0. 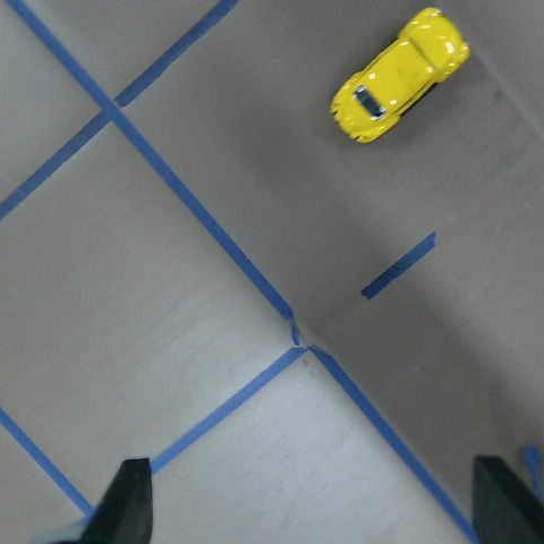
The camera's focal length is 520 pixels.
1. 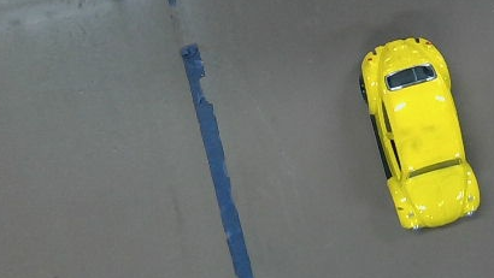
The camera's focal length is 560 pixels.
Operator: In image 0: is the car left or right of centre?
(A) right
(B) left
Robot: A
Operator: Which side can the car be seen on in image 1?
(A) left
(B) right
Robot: B
